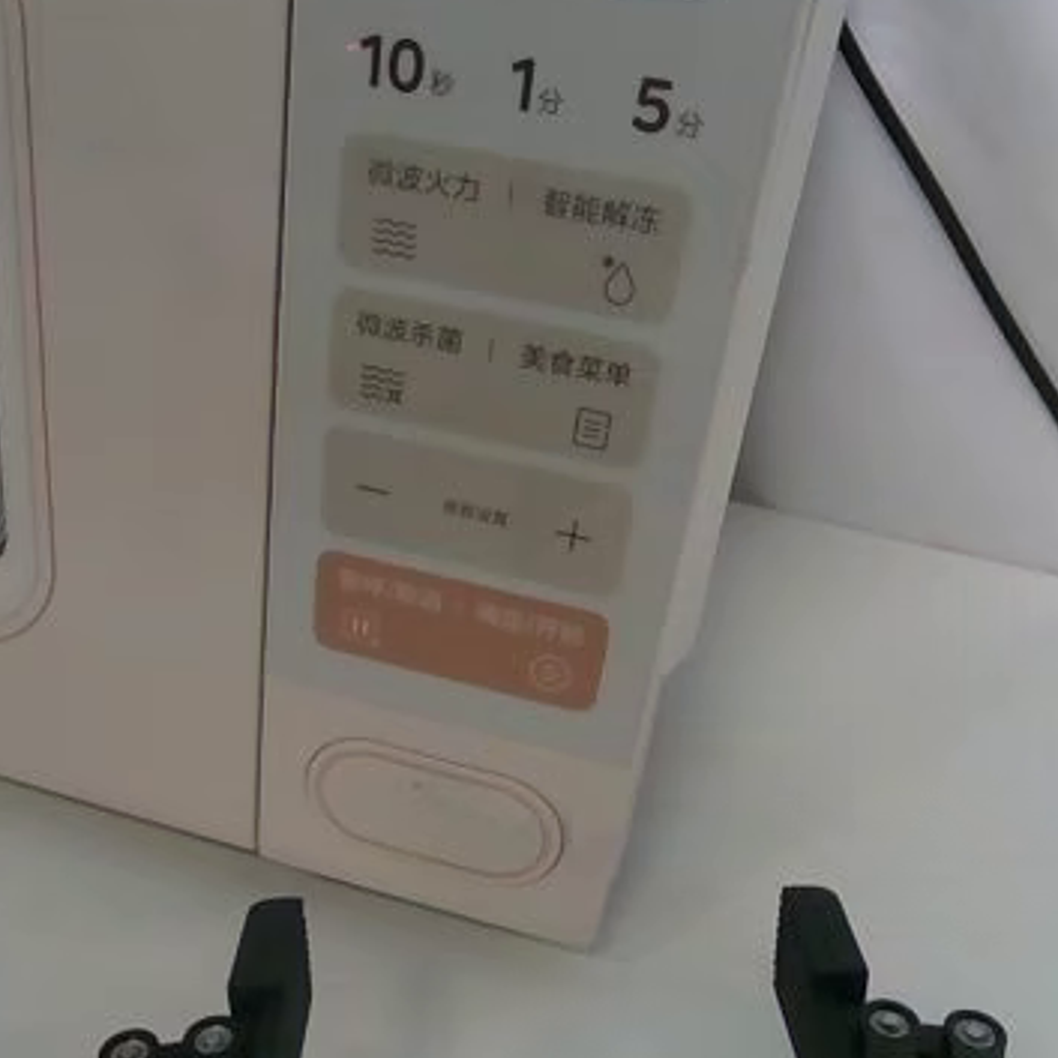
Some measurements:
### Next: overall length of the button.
5.7 cm

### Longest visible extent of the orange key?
5.9 cm

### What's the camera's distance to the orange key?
23.4 cm

